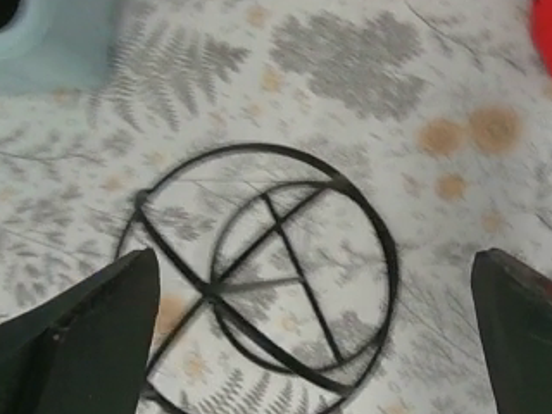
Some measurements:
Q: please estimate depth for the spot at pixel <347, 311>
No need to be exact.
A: Approximately 0.50 m.
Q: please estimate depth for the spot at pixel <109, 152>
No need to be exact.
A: Approximately 0.56 m.
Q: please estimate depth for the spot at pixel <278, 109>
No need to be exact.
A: Approximately 0.54 m.
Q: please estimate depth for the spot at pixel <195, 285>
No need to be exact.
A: Approximately 0.53 m.
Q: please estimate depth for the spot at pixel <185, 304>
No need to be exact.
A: Approximately 0.53 m.
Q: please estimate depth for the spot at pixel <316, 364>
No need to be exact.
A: Approximately 0.50 m.
